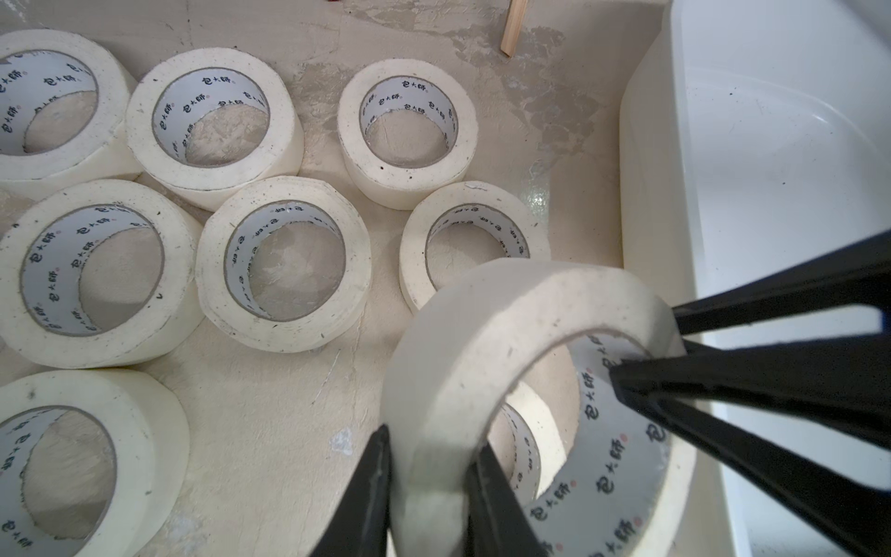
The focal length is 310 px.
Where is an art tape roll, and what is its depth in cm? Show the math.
Pixel: (397, 84)
Edges: (367, 67), (440, 187)
Size in pixels = √((440 - 367)² + (187 - 67)²) = 140 px
Real size ≈ 11.2 cm
Depth = focal length · real size / size in pixels = 310 · 11.2 / 140 = 24.8 cm
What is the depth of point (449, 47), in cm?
31.4
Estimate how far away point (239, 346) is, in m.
0.228
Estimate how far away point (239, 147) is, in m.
0.261
